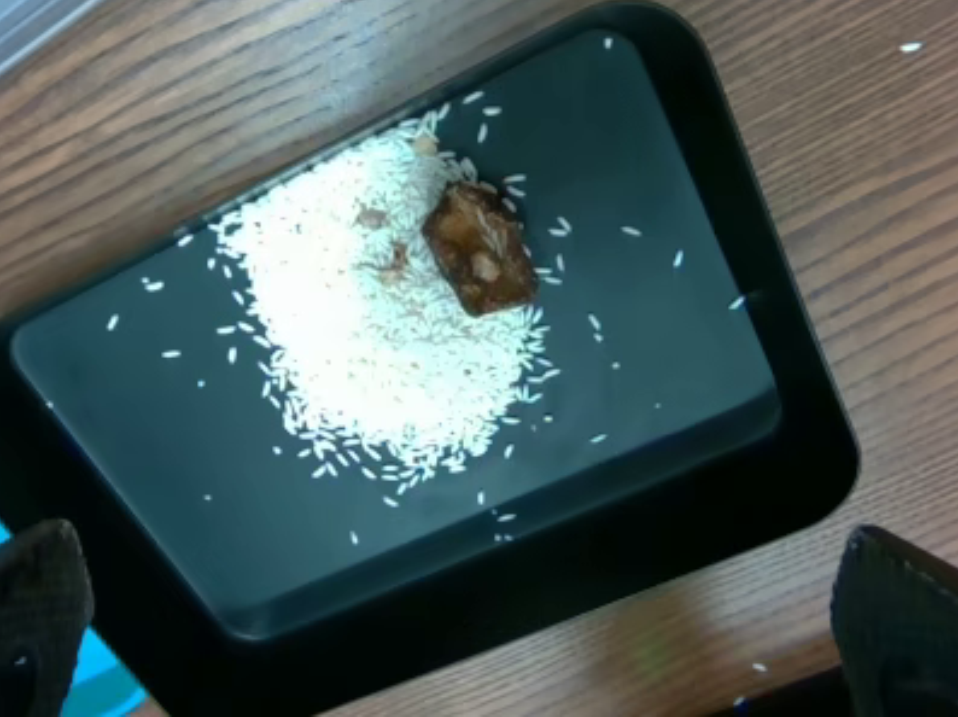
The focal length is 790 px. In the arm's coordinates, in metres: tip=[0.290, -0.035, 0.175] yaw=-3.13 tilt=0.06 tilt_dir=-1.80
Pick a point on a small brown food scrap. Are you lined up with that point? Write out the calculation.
Small brown food scrap: at (471, 230)
Spot straight below the gripper: (452, 203)
Gap right in the image ≈ 0.006 m
Gap up in the image ≈ -0.007 m
Image right, in the arm's axes = (cos(yaw), sin(yaw)) = (cos(-3.13), sin(-3.13)) = (-1.000, -0.012)
Image up, in the arm's axes = (-sin(yaw), cos(yaw)) = (0.012, -1.000)
Move = gap right × image right + gap up × image up = 0.006 × (-1.000, -0.012) + (-0.007) × (0.012, -1.000) = (-0.006, 0.007) m
New position = tip + move = (0.290, -0.035) + (-0.006, 0.007) = (0.284, -0.028) m
Length of the move = √((-0.006)² + 0.007²) = 0.009 m
Lined up (within 0.02 m)? 0.009 < 0.02, so yes
